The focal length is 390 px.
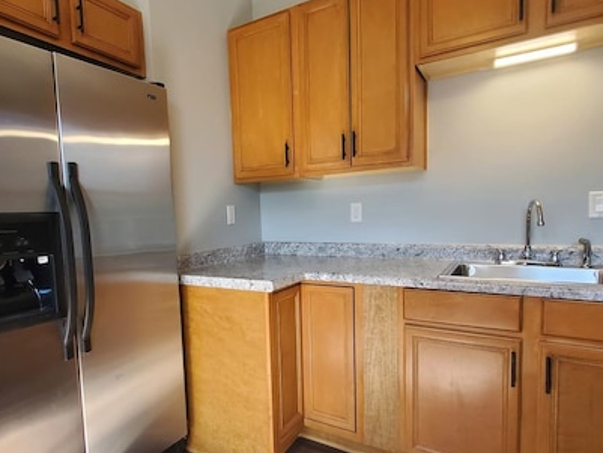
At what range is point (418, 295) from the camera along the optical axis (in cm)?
168

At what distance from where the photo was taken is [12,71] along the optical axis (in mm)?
1148

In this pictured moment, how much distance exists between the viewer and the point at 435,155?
223 centimetres

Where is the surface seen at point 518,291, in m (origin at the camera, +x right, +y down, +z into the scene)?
(0.78, 0.24, 1.52)

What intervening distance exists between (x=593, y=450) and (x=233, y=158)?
2.11m

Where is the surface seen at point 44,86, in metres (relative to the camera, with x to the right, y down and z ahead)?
(-0.86, -0.46, 1.23)

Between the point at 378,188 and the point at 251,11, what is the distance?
1.49 meters

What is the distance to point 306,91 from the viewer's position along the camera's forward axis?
2.17 meters

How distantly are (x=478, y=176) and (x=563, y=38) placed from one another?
2.15 feet

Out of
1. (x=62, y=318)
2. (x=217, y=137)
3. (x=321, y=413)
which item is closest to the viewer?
(x=62, y=318)

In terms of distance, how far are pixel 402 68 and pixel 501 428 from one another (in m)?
1.60

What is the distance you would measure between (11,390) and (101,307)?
380 millimetres

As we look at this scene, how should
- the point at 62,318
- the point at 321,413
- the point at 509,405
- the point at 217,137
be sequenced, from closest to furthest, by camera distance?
the point at 62,318
the point at 509,405
the point at 321,413
the point at 217,137

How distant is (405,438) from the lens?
1.73 metres

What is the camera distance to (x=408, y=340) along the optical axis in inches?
67.0

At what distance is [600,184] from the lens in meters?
1.93

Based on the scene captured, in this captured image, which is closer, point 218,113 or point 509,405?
point 509,405

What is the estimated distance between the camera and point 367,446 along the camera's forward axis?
6.23ft

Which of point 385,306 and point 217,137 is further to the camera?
point 217,137

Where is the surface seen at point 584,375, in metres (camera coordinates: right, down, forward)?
(0.97, 0.52, 1.46)

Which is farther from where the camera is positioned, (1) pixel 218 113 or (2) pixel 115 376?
(1) pixel 218 113

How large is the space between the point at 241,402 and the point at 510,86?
199 cm

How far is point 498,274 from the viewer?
2017mm
